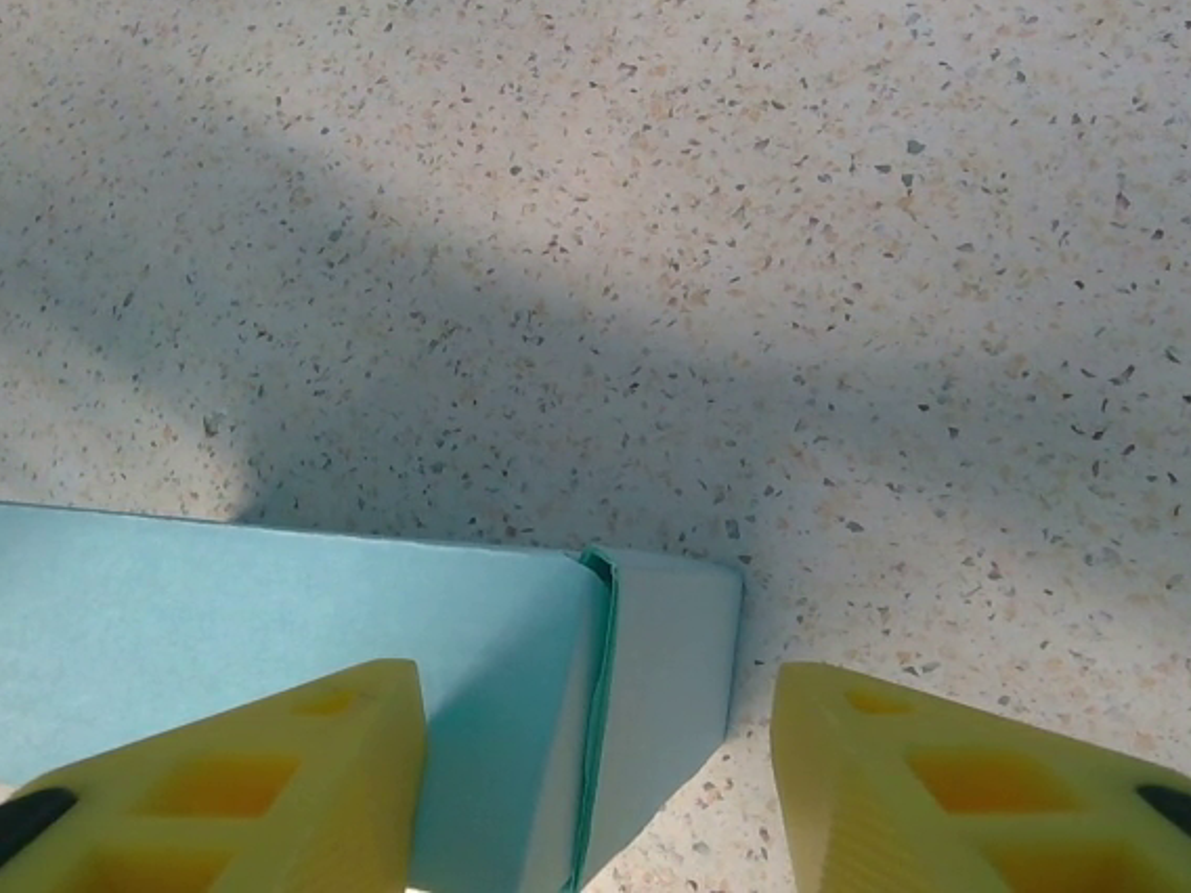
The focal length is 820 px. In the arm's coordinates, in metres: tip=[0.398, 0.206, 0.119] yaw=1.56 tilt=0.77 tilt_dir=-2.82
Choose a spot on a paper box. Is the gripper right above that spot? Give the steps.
Paper box: at (225, 621)
Going straight down, the gripper lands at: (627, 693)
Offset right in the picture ≈ -0.055 m
Offset up in the picture ≈ 0.008 m
Picture right, in the arm's axes = (cos(yaw), sin(yaw)) = (cos(1.56), sin(1.56)) = (0.011, 1.000)
Picture up, in the arm's axes = (-sin(yaw), cos(yaw)) = (-1.000, 0.011)
Move = offset right * picture right + offset up * picture up = -0.055 * (0.011, 1.000) + 0.008 * (-1.000, 0.011) = (-0.009, -0.055) m
Target = tip + move = (0.398, 0.206) + (-0.009, -0.055) = (0.389, 0.151) m
Distance to move = sqrt((-0.009)^2 + (-0.055)^2) = 0.056 m
Lined up (within 0.02 m)? 0.056 >= 0.02, so no
